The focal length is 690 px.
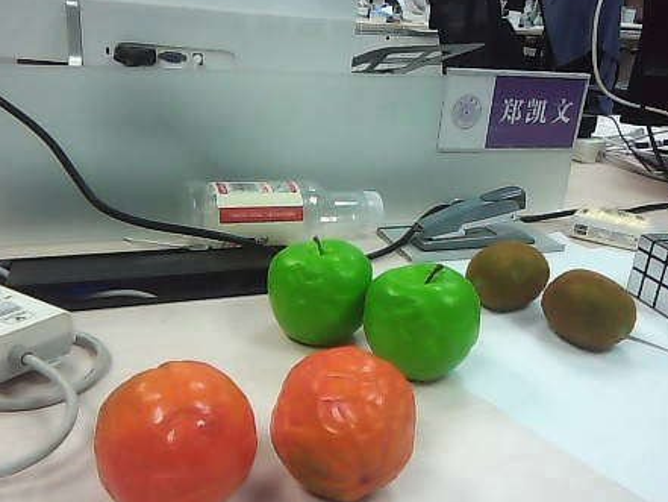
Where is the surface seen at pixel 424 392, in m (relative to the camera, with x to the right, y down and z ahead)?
(0.061, 0.095, 0.463)

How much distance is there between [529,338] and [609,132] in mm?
763

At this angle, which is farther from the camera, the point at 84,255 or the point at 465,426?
the point at 84,255

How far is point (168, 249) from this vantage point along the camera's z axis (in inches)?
25.35

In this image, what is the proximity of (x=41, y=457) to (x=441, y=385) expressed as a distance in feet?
0.827

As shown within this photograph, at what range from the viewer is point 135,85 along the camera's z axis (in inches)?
24.92

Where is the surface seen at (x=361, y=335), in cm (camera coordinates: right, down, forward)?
(2.1, 6.5, 52.6)

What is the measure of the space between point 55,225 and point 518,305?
43.5 cm

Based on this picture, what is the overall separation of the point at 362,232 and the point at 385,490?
0.386 metres

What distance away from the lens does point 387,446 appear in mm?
333

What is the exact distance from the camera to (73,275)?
56.8cm

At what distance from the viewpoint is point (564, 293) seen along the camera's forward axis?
20.90 inches

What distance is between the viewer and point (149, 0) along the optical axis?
2.518 feet

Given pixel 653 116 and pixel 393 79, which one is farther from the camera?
pixel 653 116

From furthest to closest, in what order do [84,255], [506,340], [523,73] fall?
[523,73]
[84,255]
[506,340]

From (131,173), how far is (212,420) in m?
0.406

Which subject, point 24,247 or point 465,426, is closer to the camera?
point 465,426

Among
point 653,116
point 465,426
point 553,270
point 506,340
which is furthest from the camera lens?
point 653,116

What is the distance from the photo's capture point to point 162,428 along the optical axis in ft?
1.005

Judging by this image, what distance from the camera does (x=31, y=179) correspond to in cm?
63.7

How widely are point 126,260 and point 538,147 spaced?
478mm

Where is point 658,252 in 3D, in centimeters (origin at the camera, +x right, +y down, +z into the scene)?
(28.3, 0.1, 60.1)

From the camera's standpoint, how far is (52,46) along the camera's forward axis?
773mm
